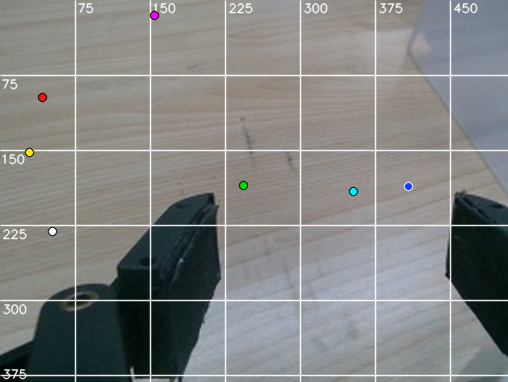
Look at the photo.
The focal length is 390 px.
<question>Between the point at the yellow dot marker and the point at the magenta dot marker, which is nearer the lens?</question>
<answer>point at the yellow dot marker</answer>
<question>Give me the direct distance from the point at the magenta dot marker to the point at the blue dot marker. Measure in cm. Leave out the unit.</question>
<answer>22.4</answer>
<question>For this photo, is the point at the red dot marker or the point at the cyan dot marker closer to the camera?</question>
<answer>point at the cyan dot marker</answer>
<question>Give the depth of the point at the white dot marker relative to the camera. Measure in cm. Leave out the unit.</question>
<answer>20.5</answer>
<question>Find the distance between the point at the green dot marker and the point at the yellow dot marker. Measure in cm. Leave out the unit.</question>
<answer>12.3</answer>
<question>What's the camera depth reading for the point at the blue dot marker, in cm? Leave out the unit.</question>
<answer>21.5</answer>
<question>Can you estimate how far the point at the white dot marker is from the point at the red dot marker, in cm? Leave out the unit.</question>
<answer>9.8</answer>
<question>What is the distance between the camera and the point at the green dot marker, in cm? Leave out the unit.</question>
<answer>21.8</answer>
